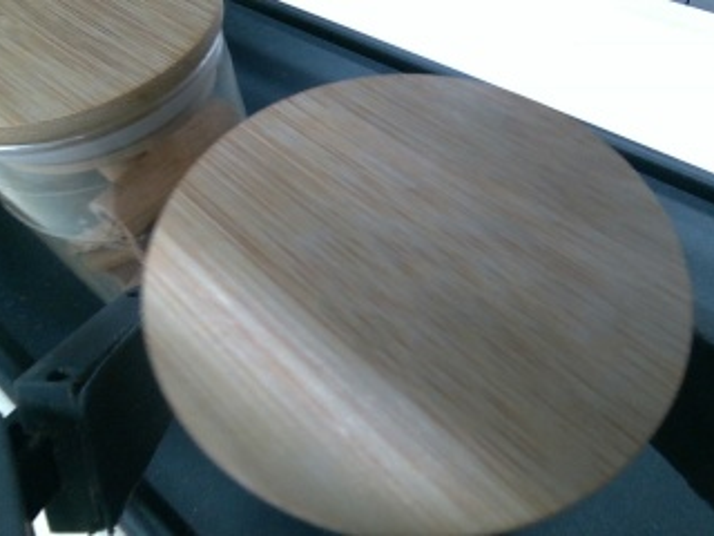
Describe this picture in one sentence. A close-up from above shows a round wooden lid in front of a clear jar with a matching lid, on a dark surface, with a black gripper part at the lower left.
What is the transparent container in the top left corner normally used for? It is normally used for storing food or other small items.
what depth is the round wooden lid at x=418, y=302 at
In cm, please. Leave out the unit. 5.9
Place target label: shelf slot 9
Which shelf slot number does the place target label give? Slot 9
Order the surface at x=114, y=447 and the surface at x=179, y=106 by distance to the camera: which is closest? surface at x=114, y=447
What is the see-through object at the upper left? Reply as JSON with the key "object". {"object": "clear jar"}
